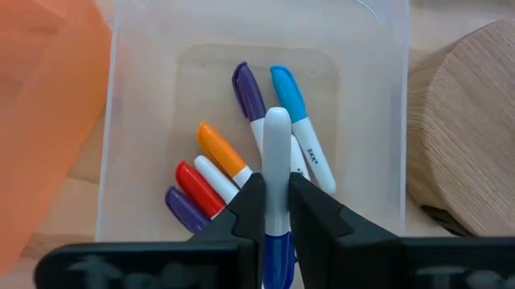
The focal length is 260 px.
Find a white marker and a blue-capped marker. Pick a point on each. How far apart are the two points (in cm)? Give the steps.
White marker: at (215, 177), depth ≈ 16.1 cm
Blue-capped marker: at (285, 83), depth ≈ 16.6 cm
Difference in the image plane ≈ 7.3 cm
Depth difference = 16.6 - 16.1 = 0.5 cm
Straight-line distance = √(difference in the image plane² + depth difference²) = √(7.3² + 0.5²) = 7.3 cm
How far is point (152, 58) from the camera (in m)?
0.18
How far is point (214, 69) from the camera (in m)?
0.18
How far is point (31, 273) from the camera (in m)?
0.17
